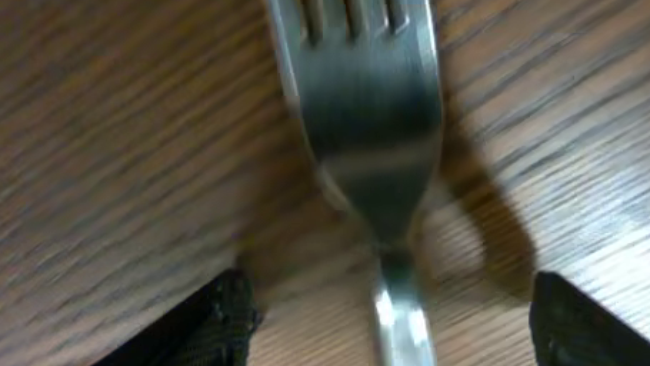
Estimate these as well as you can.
Up or down relative to the camera picture to get the arm pointing at the fork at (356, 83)? up
If I wanted my jaws lined up with the fork, how far would I slide sideways, in metres? left 0.005 m
